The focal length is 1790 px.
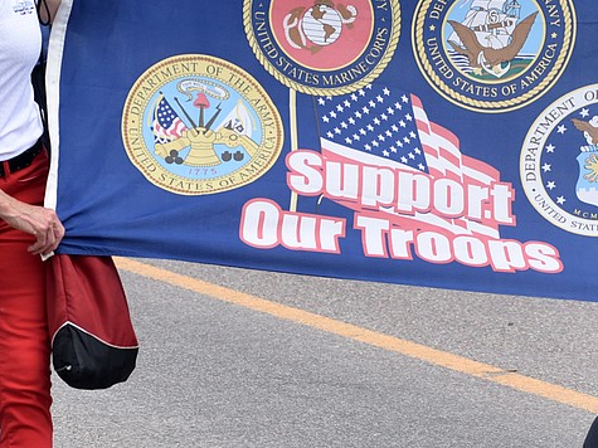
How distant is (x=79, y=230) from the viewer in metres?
4.56

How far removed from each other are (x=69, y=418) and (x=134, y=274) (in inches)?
106

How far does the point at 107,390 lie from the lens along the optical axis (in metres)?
6.82

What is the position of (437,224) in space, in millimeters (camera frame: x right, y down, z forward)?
(381, 2, 4916)

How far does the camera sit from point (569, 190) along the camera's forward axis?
16.1ft

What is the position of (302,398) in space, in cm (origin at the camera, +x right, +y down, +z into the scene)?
(2, 64, 666)

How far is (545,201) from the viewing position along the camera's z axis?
194 inches

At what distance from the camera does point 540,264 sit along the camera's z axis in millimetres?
4843

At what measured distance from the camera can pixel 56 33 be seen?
483cm

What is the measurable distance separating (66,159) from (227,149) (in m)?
0.47

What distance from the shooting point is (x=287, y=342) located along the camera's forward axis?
24.9 ft

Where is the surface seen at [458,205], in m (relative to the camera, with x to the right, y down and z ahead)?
(0.44, -0.05, 4.93)

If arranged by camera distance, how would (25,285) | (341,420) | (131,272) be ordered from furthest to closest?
(131,272) → (341,420) → (25,285)

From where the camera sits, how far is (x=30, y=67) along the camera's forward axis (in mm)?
4527

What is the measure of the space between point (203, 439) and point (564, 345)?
2222 millimetres

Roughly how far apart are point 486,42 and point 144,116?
974mm

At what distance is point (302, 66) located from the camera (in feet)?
16.4

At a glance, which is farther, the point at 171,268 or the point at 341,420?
the point at 171,268

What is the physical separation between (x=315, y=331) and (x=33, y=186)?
342 cm

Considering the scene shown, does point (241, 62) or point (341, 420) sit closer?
point (241, 62)

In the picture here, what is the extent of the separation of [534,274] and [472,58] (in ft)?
2.11

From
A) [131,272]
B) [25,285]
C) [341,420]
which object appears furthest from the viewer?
[131,272]

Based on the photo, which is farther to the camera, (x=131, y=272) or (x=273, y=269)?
(x=131, y=272)
